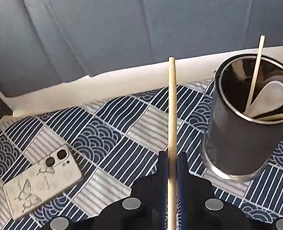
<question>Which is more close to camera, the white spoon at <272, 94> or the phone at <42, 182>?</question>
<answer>The white spoon.</answer>
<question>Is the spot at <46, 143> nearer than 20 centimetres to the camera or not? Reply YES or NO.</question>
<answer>NO.</answer>
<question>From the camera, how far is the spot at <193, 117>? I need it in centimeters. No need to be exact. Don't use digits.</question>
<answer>Forty centimetres.</answer>
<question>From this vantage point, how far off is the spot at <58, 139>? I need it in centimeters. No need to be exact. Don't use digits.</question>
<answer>Forty-one centimetres.</answer>
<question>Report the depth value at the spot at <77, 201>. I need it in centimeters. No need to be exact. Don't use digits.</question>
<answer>Thirty-five centimetres.</answer>
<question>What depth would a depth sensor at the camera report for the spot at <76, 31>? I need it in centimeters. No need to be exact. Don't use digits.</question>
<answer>Thirty-eight centimetres.</answer>
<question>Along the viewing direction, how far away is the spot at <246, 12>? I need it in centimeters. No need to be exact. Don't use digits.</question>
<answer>Thirty-seven centimetres.</answer>
